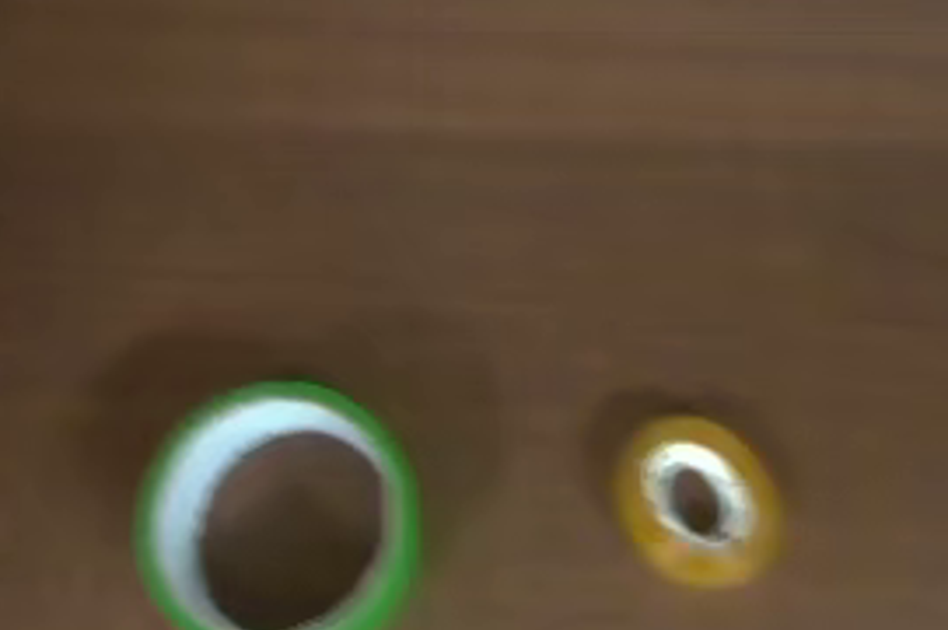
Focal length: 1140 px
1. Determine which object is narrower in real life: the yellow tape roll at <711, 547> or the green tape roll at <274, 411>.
yellow tape roll
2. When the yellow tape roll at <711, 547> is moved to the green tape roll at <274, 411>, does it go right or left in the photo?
left
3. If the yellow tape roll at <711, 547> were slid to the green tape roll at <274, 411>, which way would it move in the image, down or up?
up
